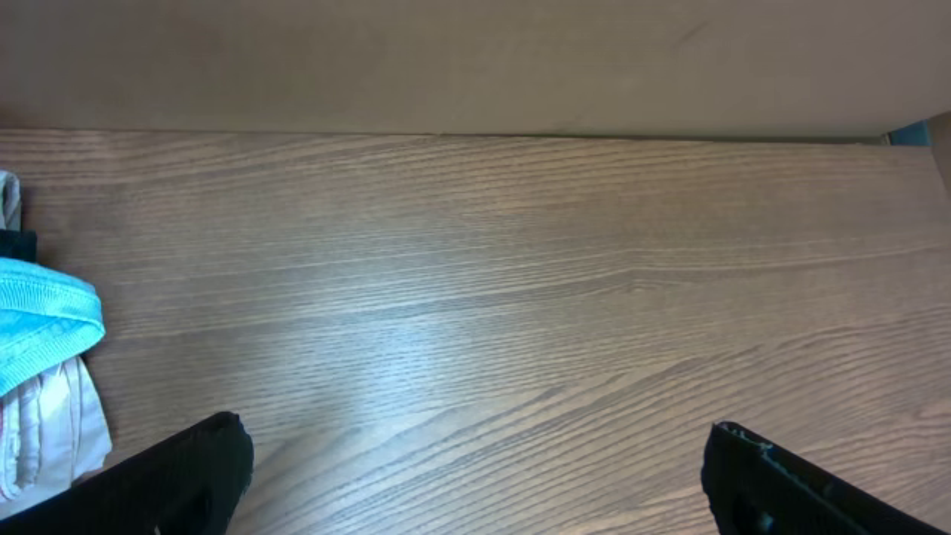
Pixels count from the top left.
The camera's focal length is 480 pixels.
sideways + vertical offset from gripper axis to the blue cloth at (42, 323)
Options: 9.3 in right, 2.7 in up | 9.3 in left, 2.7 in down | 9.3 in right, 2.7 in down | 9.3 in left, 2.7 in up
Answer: 9.3 in left, 2.7 in down
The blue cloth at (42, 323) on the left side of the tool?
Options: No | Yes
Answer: Yes
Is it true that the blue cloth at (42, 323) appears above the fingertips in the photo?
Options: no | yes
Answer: yes
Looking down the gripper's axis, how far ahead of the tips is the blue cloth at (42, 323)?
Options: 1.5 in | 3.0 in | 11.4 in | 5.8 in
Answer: 5.8 in
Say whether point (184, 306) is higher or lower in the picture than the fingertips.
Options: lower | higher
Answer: higher
